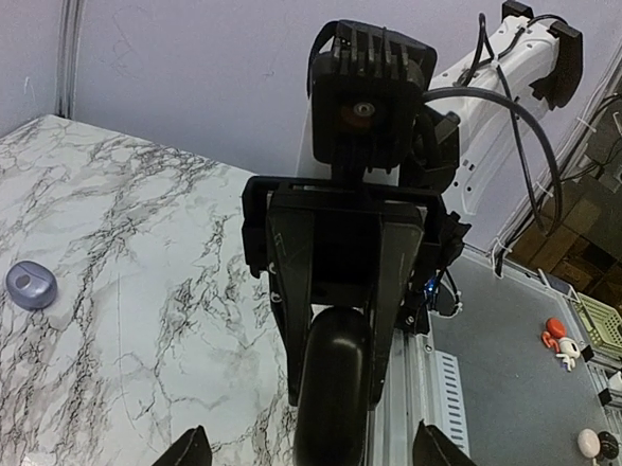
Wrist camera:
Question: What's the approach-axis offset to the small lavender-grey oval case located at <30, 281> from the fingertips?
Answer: About 193 mm along the axis.

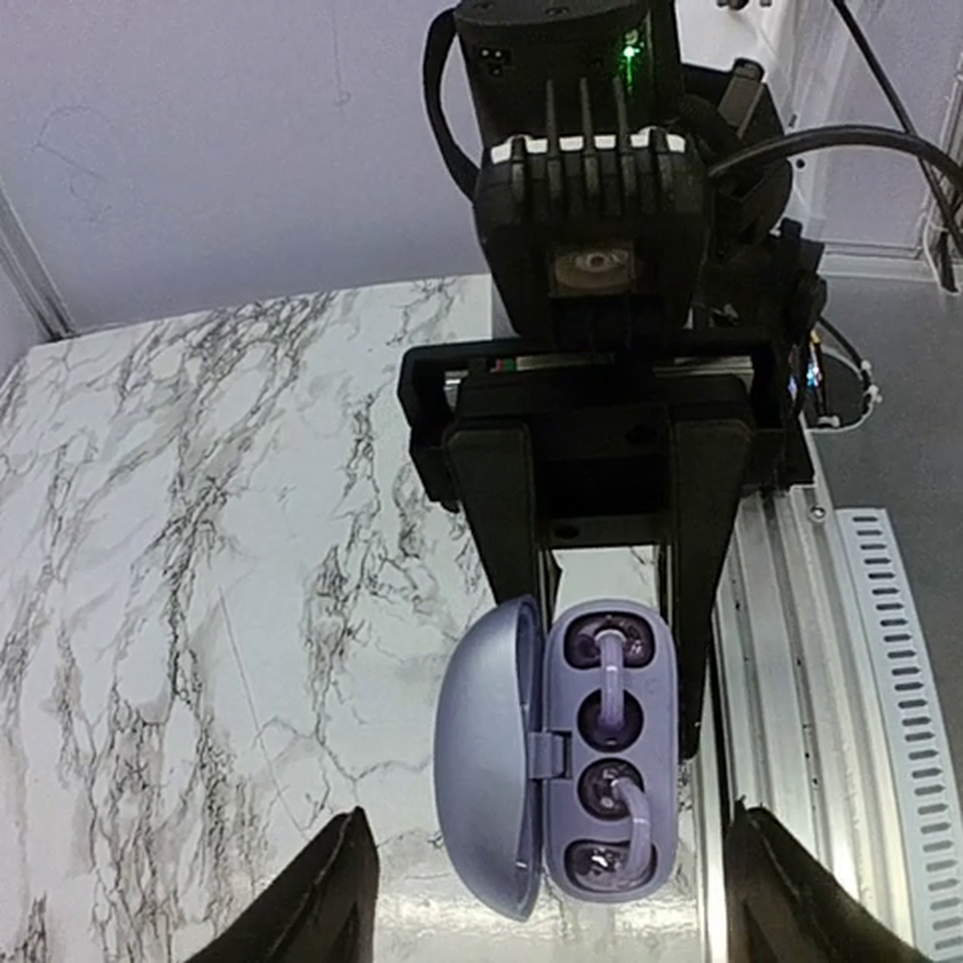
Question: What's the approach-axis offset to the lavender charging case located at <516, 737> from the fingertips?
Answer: About 22 mm along the axis.

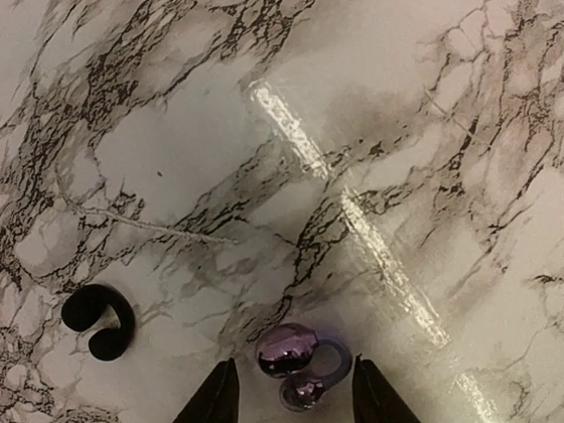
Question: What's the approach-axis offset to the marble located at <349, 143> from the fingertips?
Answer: About 37 mm along the axis.

